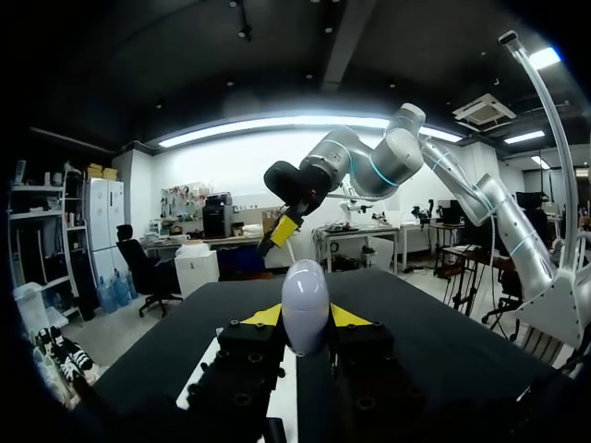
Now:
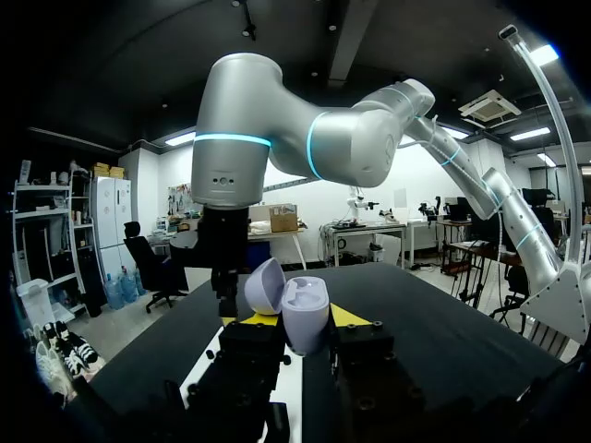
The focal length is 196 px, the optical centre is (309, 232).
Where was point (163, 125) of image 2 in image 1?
[157, 126]
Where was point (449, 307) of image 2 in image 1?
[441, 313]
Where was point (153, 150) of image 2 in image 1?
[146, 152]
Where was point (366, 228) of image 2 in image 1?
[358, 231]
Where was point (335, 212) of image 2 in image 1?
[328, 215]
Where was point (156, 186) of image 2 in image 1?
[149, 188]
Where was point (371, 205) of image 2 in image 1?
[364, 208]
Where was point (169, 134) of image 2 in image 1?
[163, 135]
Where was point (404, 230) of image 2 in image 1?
[396, 233]
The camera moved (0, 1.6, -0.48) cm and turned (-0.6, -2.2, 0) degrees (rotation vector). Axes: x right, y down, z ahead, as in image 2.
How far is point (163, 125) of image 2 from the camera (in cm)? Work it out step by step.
Same point in image 1: (157, 126)
Lens distortion: too large to triangulate
Depth ≈ 241.5 cm
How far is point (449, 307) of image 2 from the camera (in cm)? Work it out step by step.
Same point in image 1: (441, 313)
Lens distortion: too large to triangulate
Depth ≈ 31.2 cm
